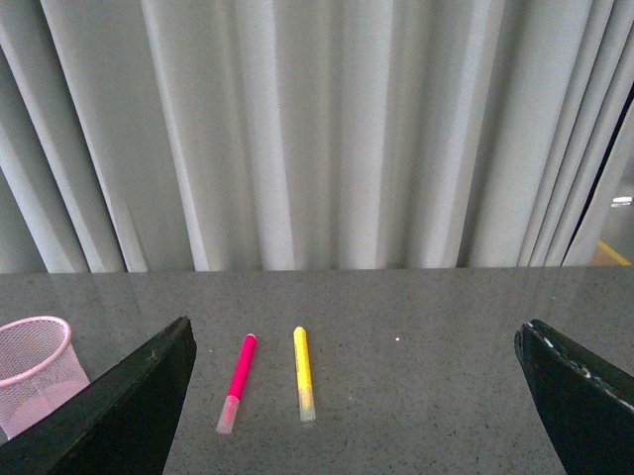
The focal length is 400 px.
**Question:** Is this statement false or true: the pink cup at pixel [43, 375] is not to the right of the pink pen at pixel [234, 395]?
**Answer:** true

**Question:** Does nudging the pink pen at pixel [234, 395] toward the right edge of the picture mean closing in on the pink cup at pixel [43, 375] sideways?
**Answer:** no

